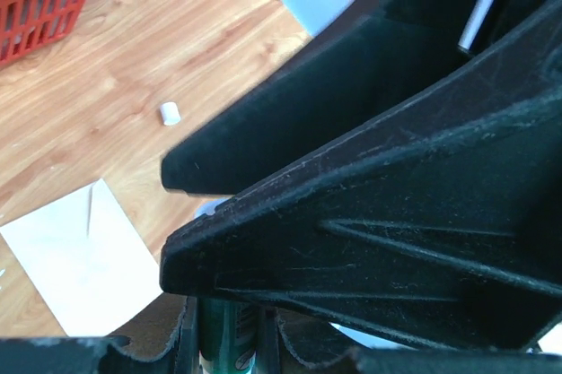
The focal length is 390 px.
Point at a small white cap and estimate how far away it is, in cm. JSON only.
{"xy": [168, 109], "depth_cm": 46.6}
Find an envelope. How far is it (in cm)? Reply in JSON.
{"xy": [75, 244], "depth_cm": 39.0}
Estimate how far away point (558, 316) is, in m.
0.07
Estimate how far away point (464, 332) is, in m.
0.09
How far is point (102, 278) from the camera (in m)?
0.40
